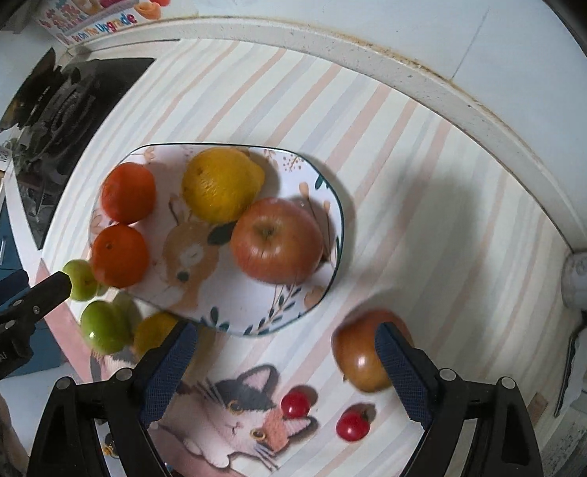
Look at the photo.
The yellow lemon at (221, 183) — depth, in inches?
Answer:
6.4 in.
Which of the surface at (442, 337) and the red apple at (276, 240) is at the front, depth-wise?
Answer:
The red apple at (276, 240).
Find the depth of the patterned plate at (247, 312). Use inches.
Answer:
7.5 in.
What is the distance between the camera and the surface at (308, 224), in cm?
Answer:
15.7 cm.
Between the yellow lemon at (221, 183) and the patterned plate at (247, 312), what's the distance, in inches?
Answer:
4.1 in.
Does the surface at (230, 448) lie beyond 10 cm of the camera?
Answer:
Yes.
